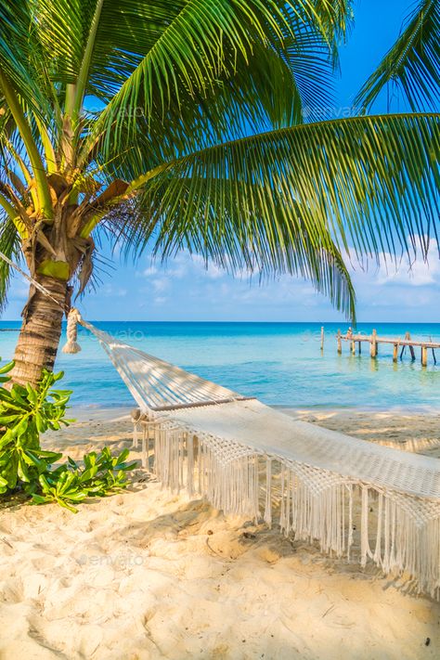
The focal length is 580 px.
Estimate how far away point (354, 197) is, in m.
3.19
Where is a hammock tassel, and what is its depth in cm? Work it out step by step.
Location: (72, 331)
Opposite edges: (71, 353), (74, 307)
Apparent size = √((74 - 71)² + (353 - 307)²) = 46 px
True size ≈ 27.0 cm
Distance from the camera = focal length × true size / apparent size = 580 × 27.0 / 46 = 340.4 cm
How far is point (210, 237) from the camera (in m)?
3.67
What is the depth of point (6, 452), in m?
3.04
